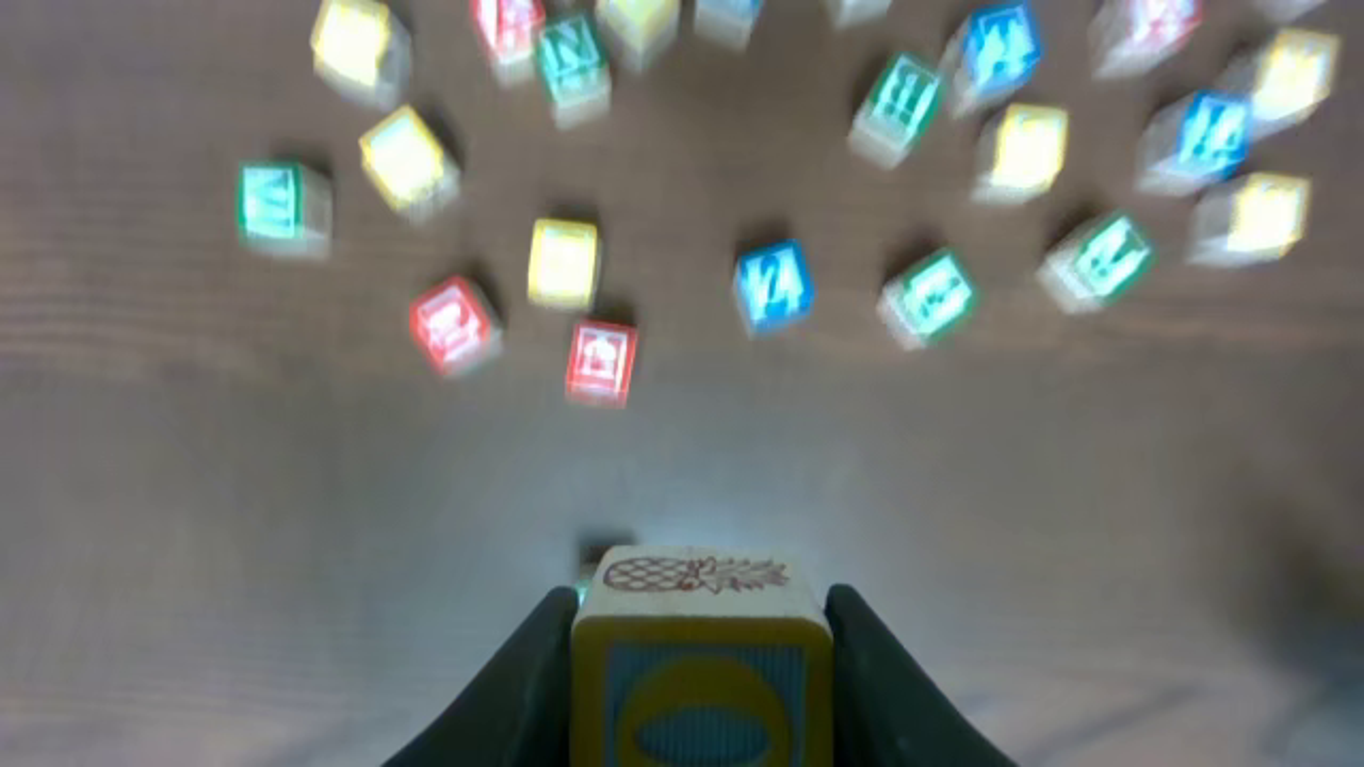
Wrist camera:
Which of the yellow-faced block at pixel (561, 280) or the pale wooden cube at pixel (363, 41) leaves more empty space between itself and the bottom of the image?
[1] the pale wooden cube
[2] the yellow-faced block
1

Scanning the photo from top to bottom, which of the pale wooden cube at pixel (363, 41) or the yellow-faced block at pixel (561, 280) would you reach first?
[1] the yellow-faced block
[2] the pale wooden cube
2

